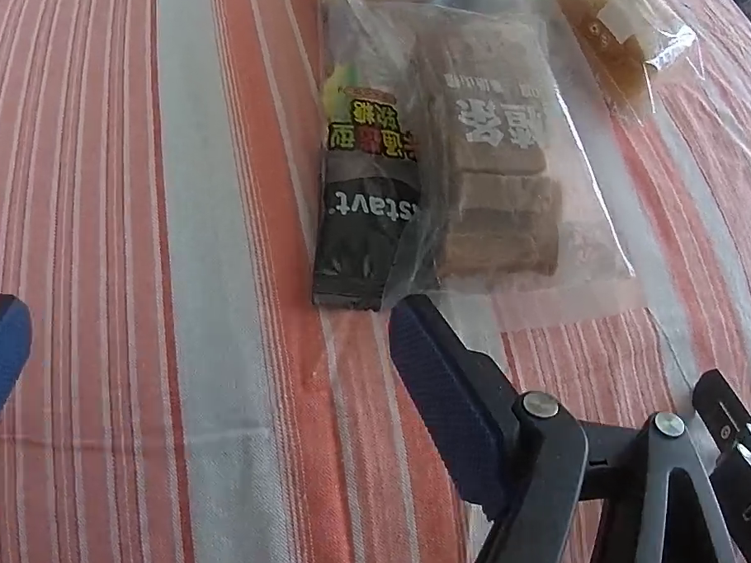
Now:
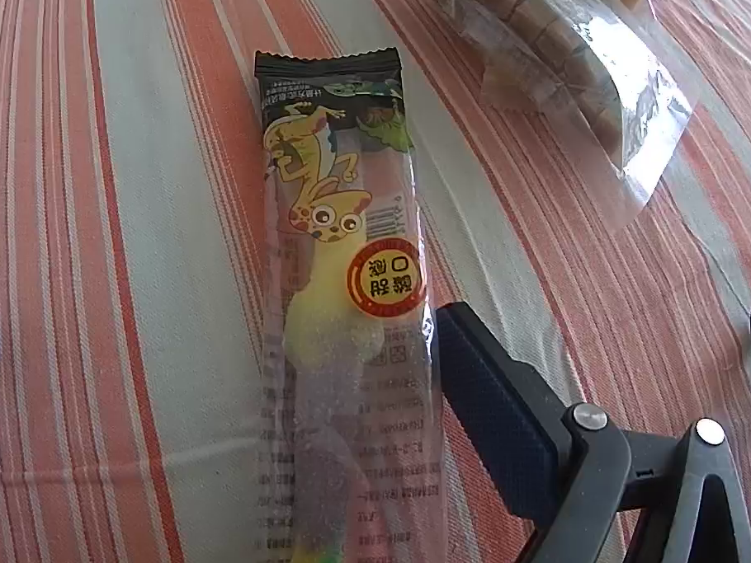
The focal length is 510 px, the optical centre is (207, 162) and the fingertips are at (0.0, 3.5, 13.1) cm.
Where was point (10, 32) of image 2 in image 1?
[80, 50]
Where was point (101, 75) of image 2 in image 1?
[160, 103]
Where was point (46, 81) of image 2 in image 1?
[111, 101]
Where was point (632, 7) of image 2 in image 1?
[633, 99]
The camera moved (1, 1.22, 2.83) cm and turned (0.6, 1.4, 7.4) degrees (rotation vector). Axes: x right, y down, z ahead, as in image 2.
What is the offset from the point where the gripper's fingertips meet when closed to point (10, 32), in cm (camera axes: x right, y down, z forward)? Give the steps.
In image 1: (80, 50)
Lens distortion: too large to triangulate
Estimated depth: about 17.5 cm
Right of the camera: about -7.3 cm
Down from the camera: about -4.8 cm
Offset = (right, down, depth) - fingertips = (-7.3, -4.8, 17.5) - (0.0, 3.5, 13.1) = (-7.3, -8.3, 4.4) cm
Between the fingers? no
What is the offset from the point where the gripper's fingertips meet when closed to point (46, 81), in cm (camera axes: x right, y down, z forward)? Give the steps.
In image 1: (111, 101)
Lens distortion: too large to triangulate
Estimated depth: about 16.0 cm
Right of the camera: about -5.3 cm
Down from the camera: about -2.7 cm
Offset = (right, down, depth) - fingertips = (-5.3, -2.7, 16.0) - (0.0, 3.5, 13.1) = (-5.3, -6.2, 2.9) cm
Between the fingers? no
